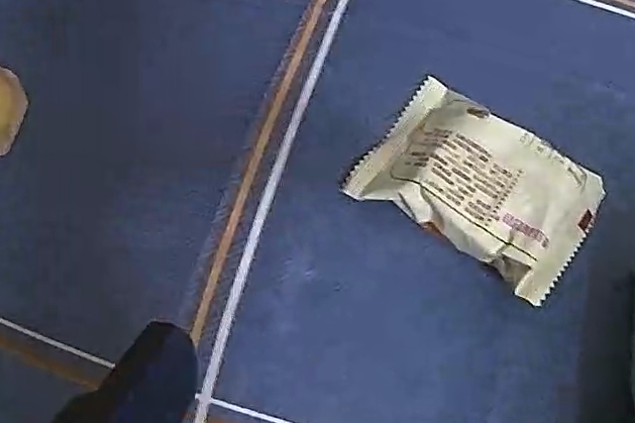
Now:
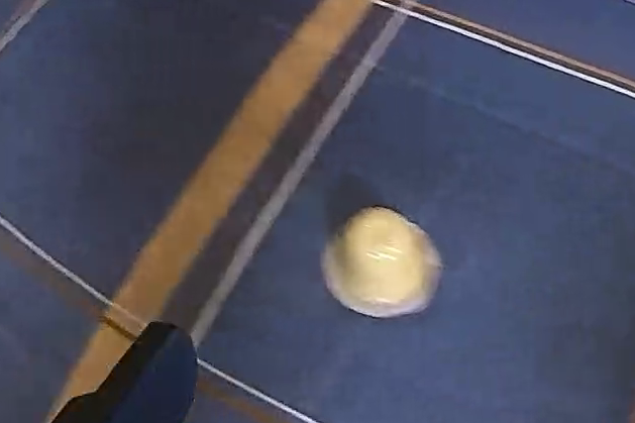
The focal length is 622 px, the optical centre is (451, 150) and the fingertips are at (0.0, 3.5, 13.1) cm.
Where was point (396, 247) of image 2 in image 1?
out of view
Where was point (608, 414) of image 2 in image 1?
[183, 249]
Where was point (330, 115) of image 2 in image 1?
out of view
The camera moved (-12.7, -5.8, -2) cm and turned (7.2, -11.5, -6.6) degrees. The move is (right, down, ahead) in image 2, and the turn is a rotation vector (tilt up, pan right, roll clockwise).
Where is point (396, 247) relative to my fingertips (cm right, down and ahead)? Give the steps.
Match in image 1: out of view, so can't triangulate
Estimated depth ≈ 24.2 cm
Right of the camera = (x − centre x) × depth / focal length = (396 − 451) × 24.2 / 622 = -2.1 cm
Down from the camera = (y − centre y) × depth / focal length = (247 − 150) × 24.2 / 622 = 3.8 cm
From the fingertips = (right, down, depth) − fingertips = (-2.1, 3.8, 24.2) − (0.0, 3.5, 13.1) = (-2.1, 0.3, 11.1) cm
Is that point where the fingertips would close? no
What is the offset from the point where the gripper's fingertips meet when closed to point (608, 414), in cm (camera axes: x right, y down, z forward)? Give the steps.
Match in image 1: (183, 249)
Lens distortion: too large to triangulate
Estimated depth ≈ 24.3 cm
Right of the camera ≈ 6.7 cm
Down from the camera ≈ 11.3 cm
From the fingertips = (right, down, depth) − fingertips = (6.7, 11.3, 24.3) − (0.0, 3.5, 13.1) = (6.7, 7.8, 11.2) cm
Is that point where the fingertips would close? no
